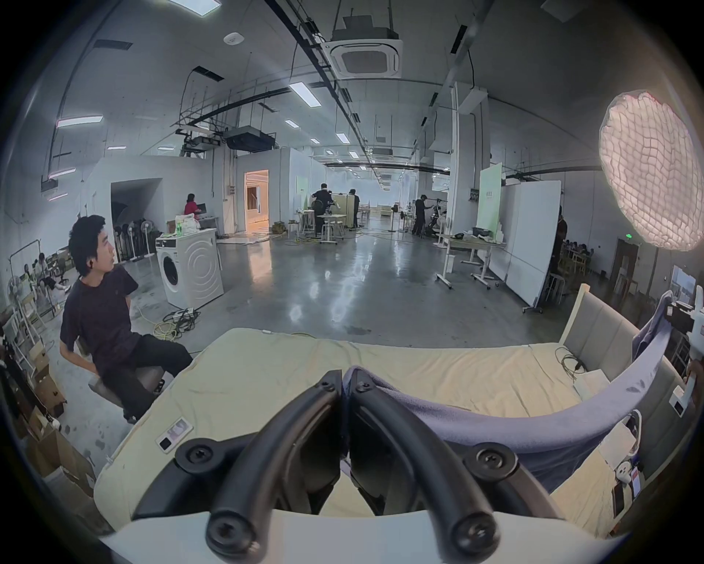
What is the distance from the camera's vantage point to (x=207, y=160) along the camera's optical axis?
521.1 cm

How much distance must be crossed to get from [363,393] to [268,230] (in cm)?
755.6

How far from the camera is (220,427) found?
0.463 meters

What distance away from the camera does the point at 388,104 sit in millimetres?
4890

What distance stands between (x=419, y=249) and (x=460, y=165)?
8.965 ft

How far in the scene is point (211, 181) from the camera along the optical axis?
5.545 metres

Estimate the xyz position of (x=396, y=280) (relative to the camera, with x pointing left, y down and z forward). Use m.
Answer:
(-0.687, -0.042, 3.143)

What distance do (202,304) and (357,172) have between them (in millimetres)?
6275

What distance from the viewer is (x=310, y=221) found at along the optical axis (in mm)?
6302

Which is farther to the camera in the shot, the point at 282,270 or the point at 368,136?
the point at 368,136

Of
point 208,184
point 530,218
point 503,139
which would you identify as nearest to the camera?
point 530,218

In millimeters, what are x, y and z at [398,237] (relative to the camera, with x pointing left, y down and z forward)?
(-1490, -1471, 6448)

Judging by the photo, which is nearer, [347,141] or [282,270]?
[282,270]

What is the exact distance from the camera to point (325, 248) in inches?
193.08

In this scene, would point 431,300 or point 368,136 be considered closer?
point 431,300

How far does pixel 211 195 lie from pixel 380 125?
20.665ft

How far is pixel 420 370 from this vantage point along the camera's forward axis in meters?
0.778

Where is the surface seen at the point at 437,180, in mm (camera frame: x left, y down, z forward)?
(-2851, -3407, 6048)

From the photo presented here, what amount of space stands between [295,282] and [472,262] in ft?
12.111

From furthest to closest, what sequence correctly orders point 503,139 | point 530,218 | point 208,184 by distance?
point 208,184, point 503,139, point 530,218

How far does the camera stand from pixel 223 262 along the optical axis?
3700mm

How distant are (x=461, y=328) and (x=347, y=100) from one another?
696.5 centimetres

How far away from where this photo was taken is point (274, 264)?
369.3 cm
